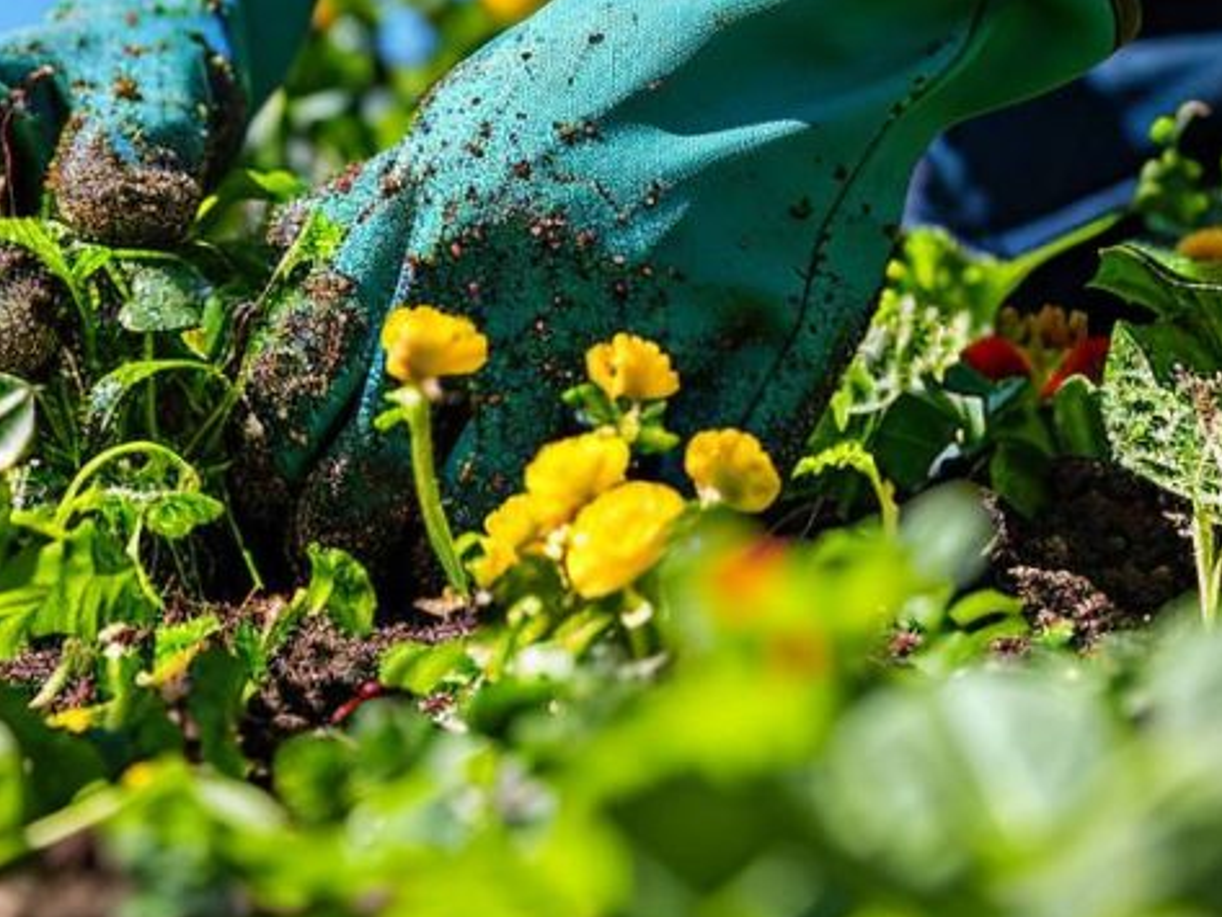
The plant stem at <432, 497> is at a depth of 59 cm.
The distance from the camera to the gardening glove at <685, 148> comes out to 67 cm.
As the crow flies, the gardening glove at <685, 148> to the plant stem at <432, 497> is 12 cm.
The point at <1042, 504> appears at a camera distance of 68 cm.
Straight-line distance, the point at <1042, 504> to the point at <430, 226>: 15 cm.
